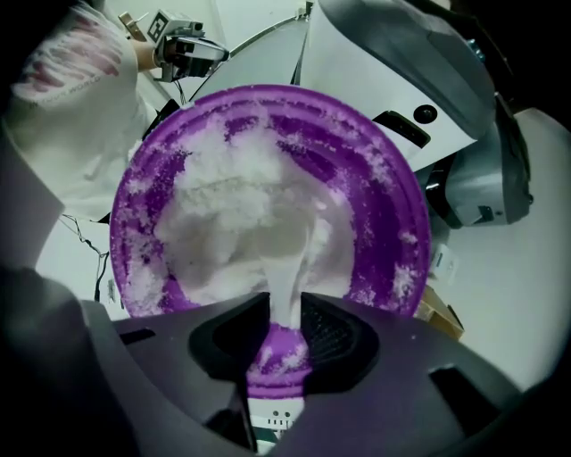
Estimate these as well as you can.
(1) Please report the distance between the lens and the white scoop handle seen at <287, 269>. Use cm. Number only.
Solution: 10.9
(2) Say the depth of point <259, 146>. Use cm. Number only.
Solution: 7.8
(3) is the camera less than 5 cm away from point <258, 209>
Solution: No.
